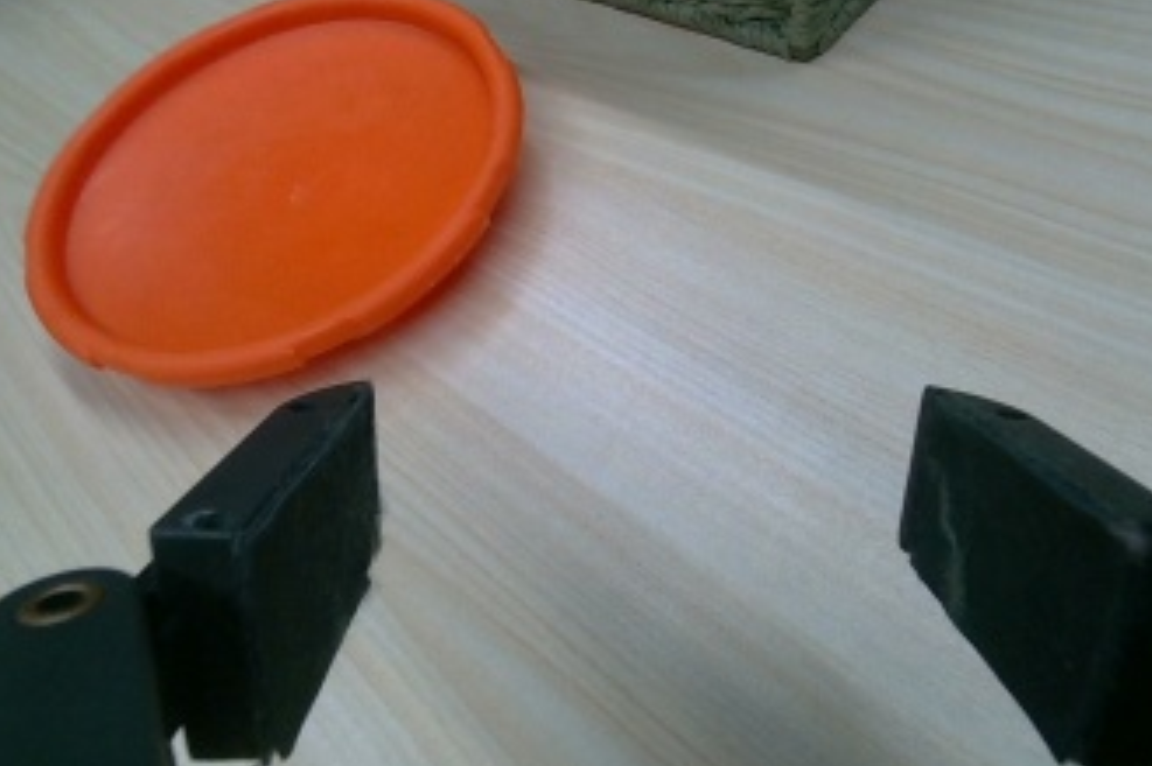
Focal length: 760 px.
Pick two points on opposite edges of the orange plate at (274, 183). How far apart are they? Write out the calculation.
Actual size ≈ 14.6 cm
Edge pixels: (33, 302), (513, 73)
Apparent size = sqrt((513 - 33)^2 + (302 - 73)^2) = 532 px
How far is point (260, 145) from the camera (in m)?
0.24
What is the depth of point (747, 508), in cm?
15.4
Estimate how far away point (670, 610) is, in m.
0.15
